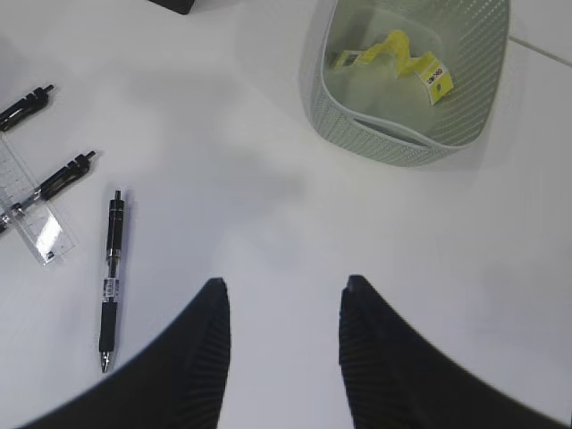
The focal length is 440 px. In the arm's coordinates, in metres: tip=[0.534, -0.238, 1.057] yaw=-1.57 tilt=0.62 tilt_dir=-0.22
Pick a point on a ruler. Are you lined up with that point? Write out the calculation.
Ruler: pixel (42, 232)
Where the gripper would land if lowered straight down: (231, 280)
Error right in the image ~ -0.157 m
Error up in the image ~ 0.042 m
Image right, in the arm's axes = (cos(yaw), sin(yaw)) = (cos(-1.57), sin(-1.57)) = (0.001, -1.000)
Image up, in the arm's axes = (-sin(yaw), cos(yaw)) = (1.000, 0.001)
Move = error right * image right + error up * image up = -0.157 * (0.001, -1.000) + 0.042 * (1.000, 0.001) = (0.042, 0.157) m
Target = tip + move = (0.534, -0.238) + (0.042, 0.157) = (0.576, -0.081) m
Distance to move = sqrt(0.042**2 + 0.157**2) = 0.163 m
Lined up (within 0.02 m)? 0.163 >= 0.02, so no
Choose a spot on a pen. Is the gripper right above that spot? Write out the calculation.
Pen: pixel (116, 205)
Where the gripper would land if lowered straight down: (231, 280)
Error right in the image ~ -0.098 m
Error up in the image ~ 0.065 m
Image right, in the arm's axes = (cos(yaw), sin(yaw)) = (cos(-1.57), sin(-1.57)) = (0.001, -1.000)
Image up, in the arm's axes = (-sin(yaw), cos(yaw)) = (1.000, 0.001)
Move = error right * image right + error up * image up = -0.098 * (0.001, -1.000) + 0.065 * (1.000, 0.001) = (0.065, 0.098) m
Target = tip + move = (0.534, -0.238) + (0.065, 0.098) = (0.599, -0.140) m
Distance to move = sqrt(0.065**2 + 0.098**2) = 0.118 m
Lined up (within 0.02 m)? 0.118 >= 0.02, so no
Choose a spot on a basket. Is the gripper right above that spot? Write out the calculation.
Basket: pixel (386, 124)
Where the gripper would land if lowered straight down: (231, 280)
Error right in the image ~ 0.113 m
Error up in the image ~ 0.119 m
Image right, in the arm's axes = (cos(yaw), sin(yaw)) = (cos(-1.57), sin(-1.57)) = (0.001, -1.000)
Image up, in the arm's axes = (-sin(yaw), cos(yaw)) = (1.000, 0.001)
Move = error right * image right + error up * image up = 0.113 * (0.001, -1.000) + 0.119 * (1.000, 0.001) = (0.119, -0.113) m
Target = tip + move = (0.534, -0.238) + (0.119, -0.113) = (0.653, -0.351) m
Distance to move = sqrt(0.119**2 + (-0.113)**2) = 0.164 m
Lined up (within 0.02 m)? 0.164 >= 0.02, so no
